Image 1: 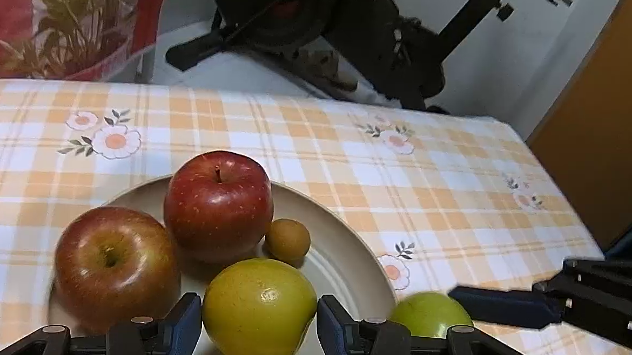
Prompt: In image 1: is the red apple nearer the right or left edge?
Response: Left

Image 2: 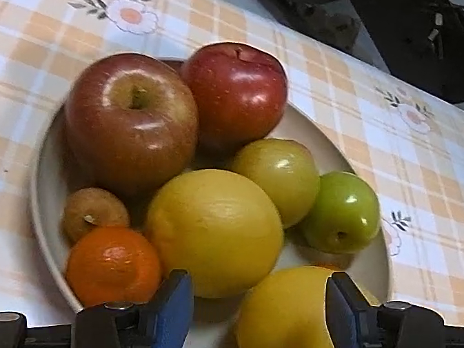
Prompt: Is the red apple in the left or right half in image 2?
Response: Left

